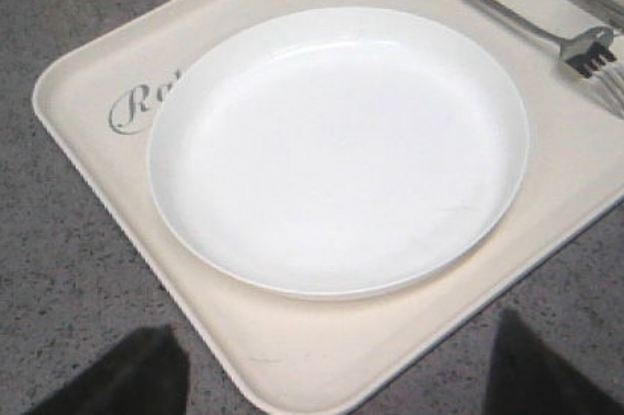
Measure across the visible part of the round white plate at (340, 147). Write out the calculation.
True size ≈ 18.3 cm
Edges: (149, 152), (526, 152)
Size in the image = 526 - 149 = 377 px
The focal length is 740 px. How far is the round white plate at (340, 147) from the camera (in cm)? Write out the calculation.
Distance from the camera = focal length × true size / size in the image = 740 × 18.3 / 377 = 35.9 cm
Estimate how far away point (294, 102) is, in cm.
40.0
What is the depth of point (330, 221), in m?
0.351
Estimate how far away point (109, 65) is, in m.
0.432
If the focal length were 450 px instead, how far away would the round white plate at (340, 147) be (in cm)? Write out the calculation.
Distance from the camera = focal length × true size / size in the image = 450 × 18.3 / 377 = 21.8 cm
